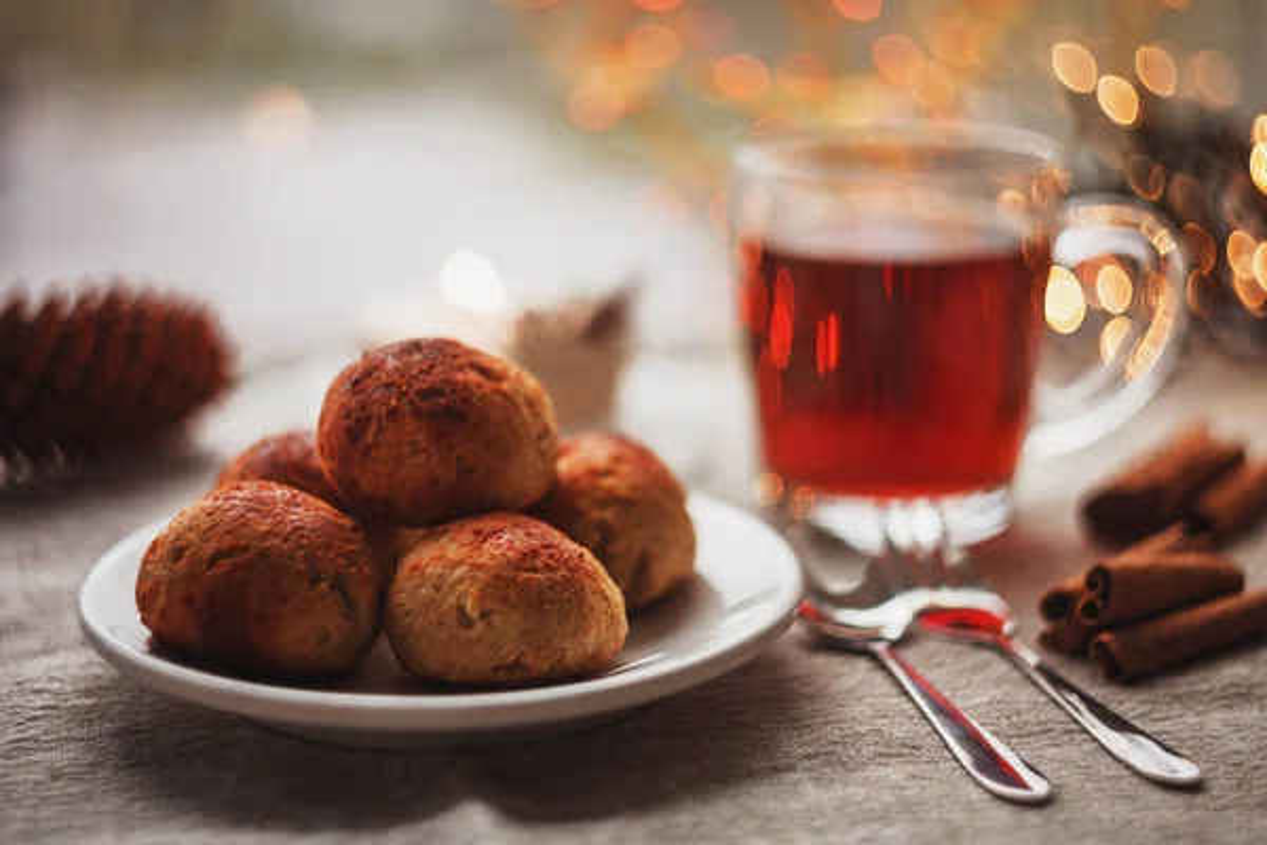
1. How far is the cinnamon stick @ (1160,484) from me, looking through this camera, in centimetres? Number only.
73.0
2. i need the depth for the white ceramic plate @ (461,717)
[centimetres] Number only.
52.4
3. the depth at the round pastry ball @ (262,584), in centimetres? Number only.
54.5
